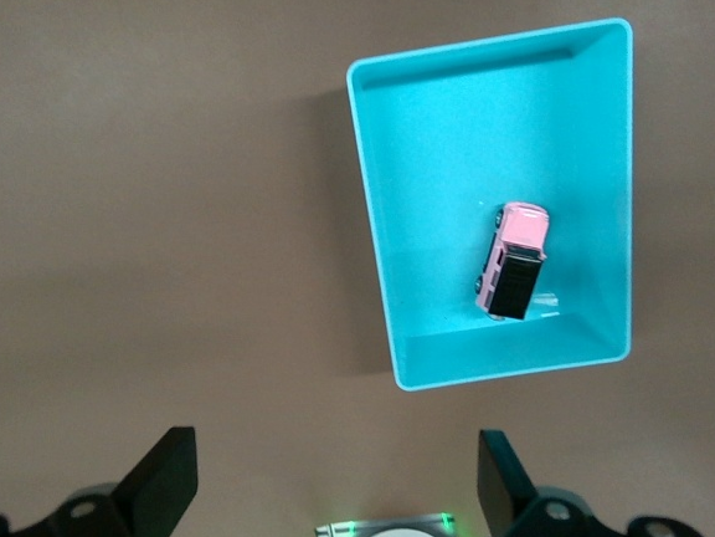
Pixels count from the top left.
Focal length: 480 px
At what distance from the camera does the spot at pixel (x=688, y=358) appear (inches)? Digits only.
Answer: 21.3
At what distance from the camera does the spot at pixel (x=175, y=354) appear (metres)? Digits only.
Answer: 0.554
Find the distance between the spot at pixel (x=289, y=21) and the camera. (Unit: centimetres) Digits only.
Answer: 45.1
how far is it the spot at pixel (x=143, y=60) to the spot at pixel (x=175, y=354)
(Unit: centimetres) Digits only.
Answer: 31.1
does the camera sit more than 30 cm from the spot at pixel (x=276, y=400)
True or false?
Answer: True
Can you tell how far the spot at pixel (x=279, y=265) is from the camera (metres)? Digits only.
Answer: 0.520
